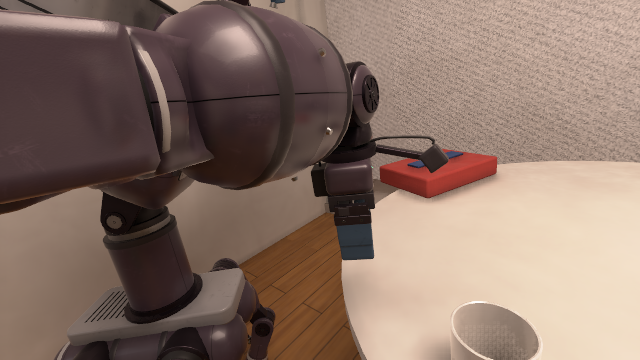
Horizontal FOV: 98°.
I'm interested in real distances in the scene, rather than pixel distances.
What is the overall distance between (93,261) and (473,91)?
2081 millimetres

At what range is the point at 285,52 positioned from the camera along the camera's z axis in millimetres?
161

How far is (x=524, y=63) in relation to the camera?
4.225 feet

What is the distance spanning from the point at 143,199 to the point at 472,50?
5.104ft

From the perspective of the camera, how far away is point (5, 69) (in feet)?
0.30

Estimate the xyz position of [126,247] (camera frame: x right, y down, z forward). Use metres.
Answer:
(-0.447, 0.156, 0.650)

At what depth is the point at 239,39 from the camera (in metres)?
0.15

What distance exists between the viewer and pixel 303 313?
4.809 ft

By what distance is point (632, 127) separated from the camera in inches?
44.46

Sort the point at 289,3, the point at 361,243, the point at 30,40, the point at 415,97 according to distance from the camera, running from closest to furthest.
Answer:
the point at 30,40 < the point at 361,243 < the point at 415,97 < the point at 289,3

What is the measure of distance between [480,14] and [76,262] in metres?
2.24

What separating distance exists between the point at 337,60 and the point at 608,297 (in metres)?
0.50

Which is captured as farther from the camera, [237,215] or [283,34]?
[237,215]

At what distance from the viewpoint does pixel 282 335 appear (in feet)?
4.43

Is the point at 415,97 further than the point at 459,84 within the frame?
Yes

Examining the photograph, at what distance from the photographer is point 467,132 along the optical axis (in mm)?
1537

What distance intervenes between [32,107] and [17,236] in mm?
1599

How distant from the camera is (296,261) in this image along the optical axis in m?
1.93

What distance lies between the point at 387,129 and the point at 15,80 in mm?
1864

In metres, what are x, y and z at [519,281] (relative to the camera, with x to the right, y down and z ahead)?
(0.317, 0.161, 0.447)

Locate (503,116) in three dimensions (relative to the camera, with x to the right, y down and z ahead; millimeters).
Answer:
(916, -317, 1405)

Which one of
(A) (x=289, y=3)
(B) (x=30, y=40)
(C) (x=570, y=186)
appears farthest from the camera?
(A) (x=289, y=3)
